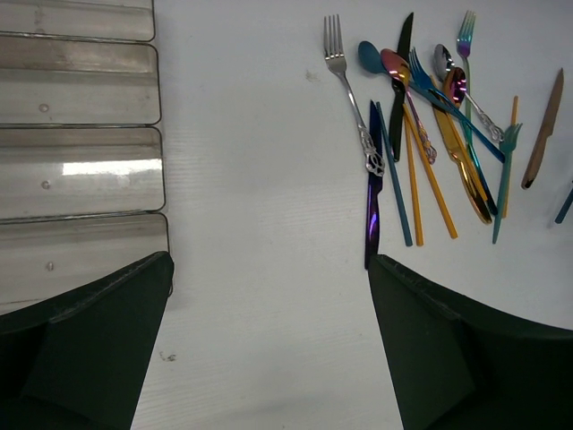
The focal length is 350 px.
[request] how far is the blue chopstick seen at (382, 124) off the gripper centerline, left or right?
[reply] Laterally, the blue chopstick seen at (382, 124) lies away from the gripper tips by 13.0 centimetres right.
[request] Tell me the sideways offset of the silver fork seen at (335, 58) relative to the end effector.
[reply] Taken left-right from the claw, the silver fork seen at (335, 58) is located 6.9 centimetres right.
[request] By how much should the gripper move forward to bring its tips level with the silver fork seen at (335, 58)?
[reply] Looking down the gripper's axis, the fingertips are behind the silver fork seen at (335, 58) by 35.0 centimetres.
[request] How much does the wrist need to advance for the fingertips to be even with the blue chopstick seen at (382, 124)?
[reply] The remaining forward travel before the fingers are even with the blue chopstick seen at (382, 124) is 29.1 centimetres.
